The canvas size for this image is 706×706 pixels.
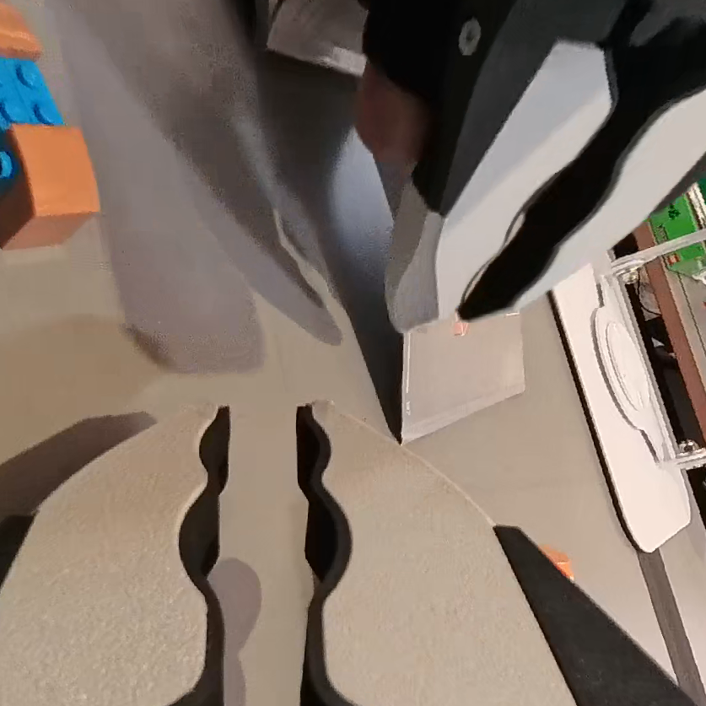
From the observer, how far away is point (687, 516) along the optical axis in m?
0.501

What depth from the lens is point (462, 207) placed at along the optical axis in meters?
0.166

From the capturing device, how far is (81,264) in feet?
0.501

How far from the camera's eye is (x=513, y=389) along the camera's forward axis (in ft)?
1.079

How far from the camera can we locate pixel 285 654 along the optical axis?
157mm
